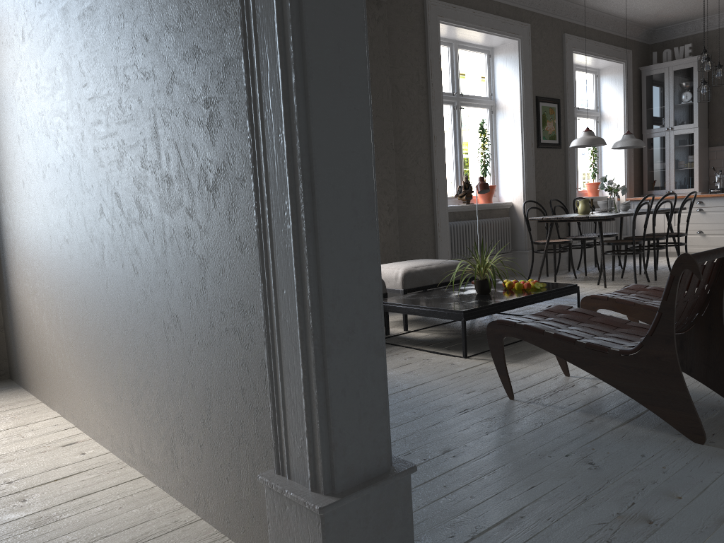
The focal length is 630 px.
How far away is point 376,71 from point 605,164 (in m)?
5.02

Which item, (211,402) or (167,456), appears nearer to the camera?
(211,402)

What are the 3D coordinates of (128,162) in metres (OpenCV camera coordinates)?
(-0.87, -0.37, 2.09)

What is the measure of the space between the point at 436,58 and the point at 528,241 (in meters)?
2.47

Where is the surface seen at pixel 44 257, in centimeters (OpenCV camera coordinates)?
(-165, -7, 300)

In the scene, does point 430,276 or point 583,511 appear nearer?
point 583,511

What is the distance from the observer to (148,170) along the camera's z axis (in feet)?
6.48

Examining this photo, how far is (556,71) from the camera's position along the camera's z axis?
25.7 feet

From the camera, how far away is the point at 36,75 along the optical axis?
2.76m

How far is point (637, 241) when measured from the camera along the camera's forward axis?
249 inches

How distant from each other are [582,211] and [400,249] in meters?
2.14

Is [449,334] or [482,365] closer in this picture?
[482,365]

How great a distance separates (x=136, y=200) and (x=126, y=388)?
748 millimetres

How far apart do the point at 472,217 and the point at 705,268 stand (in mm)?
4672

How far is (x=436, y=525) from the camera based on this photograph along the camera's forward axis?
73.0 inches

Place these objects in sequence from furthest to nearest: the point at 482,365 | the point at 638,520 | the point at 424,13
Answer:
the point at 424,13 > the point at 482,365 > the point at 638,520

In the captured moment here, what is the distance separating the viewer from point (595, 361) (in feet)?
8.61

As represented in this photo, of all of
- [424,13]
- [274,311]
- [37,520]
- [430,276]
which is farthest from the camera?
[424,13]

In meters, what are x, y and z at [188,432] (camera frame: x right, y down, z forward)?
(-0.63, 0.51, 1.98)

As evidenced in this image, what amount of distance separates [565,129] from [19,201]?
651cm

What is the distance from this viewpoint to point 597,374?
2.62 m

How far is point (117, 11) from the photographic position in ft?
6.62

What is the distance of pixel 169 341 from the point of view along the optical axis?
6.59ft
